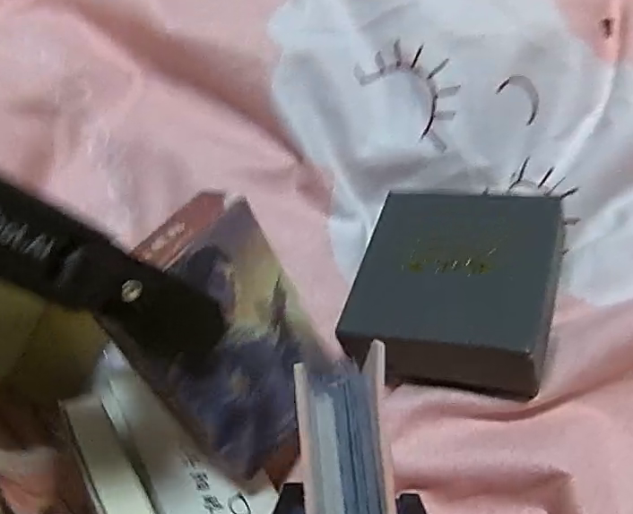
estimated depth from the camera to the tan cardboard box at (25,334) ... 0.266 metres
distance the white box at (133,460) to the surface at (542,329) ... 0.146 metres
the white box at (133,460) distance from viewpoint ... 0.214 metres
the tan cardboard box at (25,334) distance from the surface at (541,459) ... 0.213 metres
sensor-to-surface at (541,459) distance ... 0.227 metres
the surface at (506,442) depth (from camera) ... 0.233 metres
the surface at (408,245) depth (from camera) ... 0.259 metres
